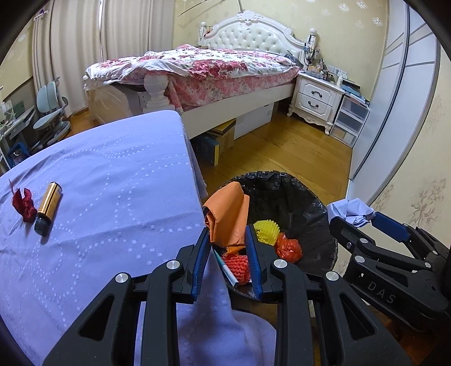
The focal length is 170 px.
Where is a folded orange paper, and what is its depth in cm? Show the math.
Position in the image: (227, 214)
Opposite edges: (205, 215), (247, 219)
Apparent size = √((247 − 205)² + (219 − 215)²) = 42 px
Physical size ≈ 3.0 cm
Depth = focal length × physical size / apparent size = 170 × 3.0 / 42 = 12.1 cm
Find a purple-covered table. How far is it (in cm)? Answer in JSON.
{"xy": [113, 183], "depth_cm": 16.7}
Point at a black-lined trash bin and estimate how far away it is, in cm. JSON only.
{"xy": [304, 197], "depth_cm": 35.4}
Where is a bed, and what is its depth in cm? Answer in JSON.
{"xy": [211, 70], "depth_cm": 65.0}
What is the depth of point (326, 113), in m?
1.459
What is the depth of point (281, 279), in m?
0.069
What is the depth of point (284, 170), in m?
1.114
